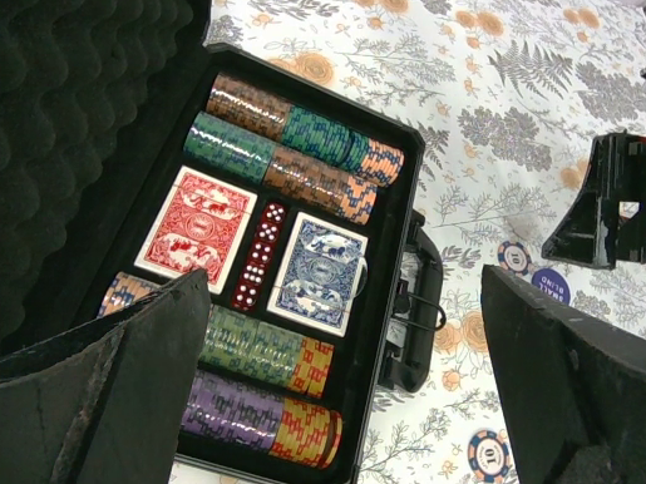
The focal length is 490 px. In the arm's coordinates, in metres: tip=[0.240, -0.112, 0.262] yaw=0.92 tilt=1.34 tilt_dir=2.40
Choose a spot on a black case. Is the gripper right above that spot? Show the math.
Black case: at (89, 4)
Where the gripper would land: (234, 380)
Offset right in the picture: about -0.109 m
Offset up in the picture: about 0.157 m
Picture right, in the arm's axes = (cos(yaw), sin(yaw)) = (cos(0.92), sin(0.92)) = (0.606, 0.796)
Picture up, in the arm's axes = (-sin(yaw), cos(yaw)) = (-0.796, 0.606)
Move = offset right * picture right + offset up * picture up = -0.109 * (0.606, 0.796) + 0.157 * (-0.796, 0.606) = (-0.191, 0.008) m
Target = tip + move = (0.240, -0.112) + (-0.191, 0.008) = (0.049, -0.104) m
Length of the move = sqrt((-0.191)^2 + 0.008^2) = 0.191 m
Lined up (within 0.02 m)? 0.191 >= 0.02, so no
